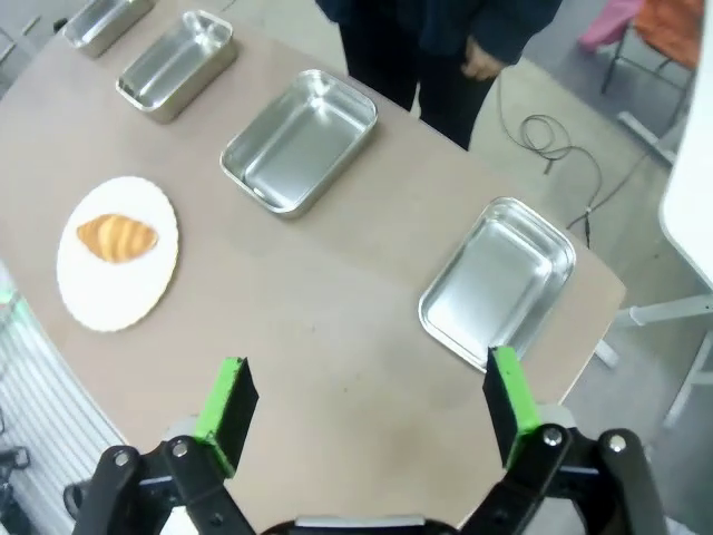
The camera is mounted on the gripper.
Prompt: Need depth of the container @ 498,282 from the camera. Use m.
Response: 0.476

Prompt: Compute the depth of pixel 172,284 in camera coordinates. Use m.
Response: 0.496

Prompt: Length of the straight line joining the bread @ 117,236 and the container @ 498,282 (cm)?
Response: 49.6

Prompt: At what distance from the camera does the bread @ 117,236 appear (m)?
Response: 0.471

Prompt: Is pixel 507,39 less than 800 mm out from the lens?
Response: yes

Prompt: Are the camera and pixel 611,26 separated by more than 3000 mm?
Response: no

